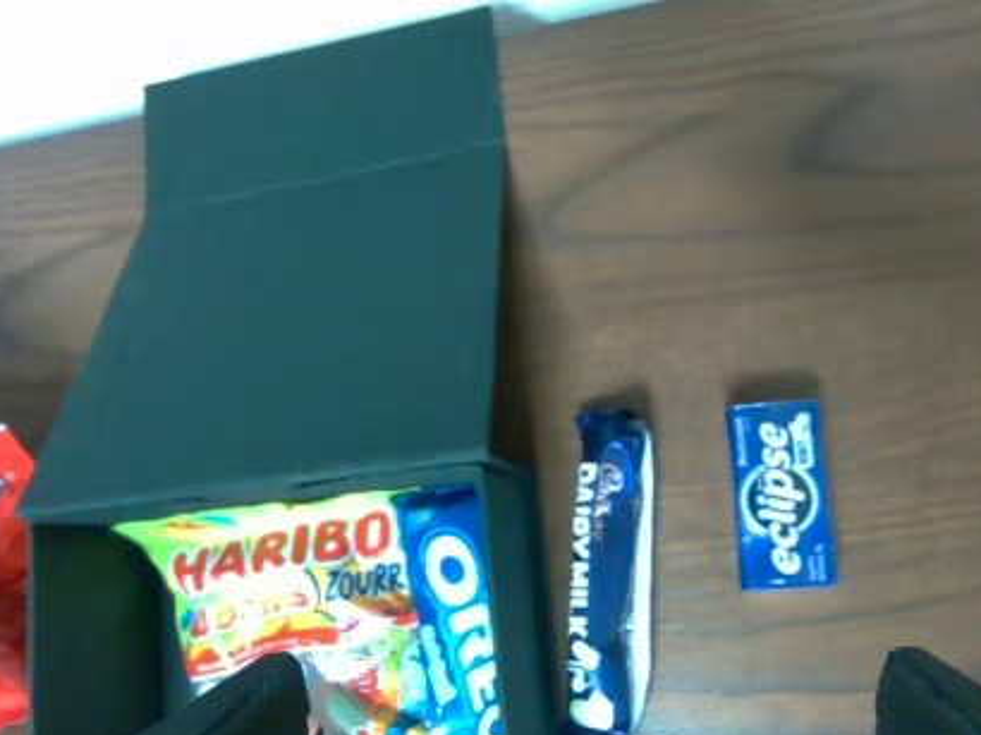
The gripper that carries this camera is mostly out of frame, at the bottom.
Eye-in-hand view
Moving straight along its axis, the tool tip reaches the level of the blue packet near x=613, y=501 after 9 inches.
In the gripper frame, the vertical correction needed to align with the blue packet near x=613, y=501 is 4 inches down.
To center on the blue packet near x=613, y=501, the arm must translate right.
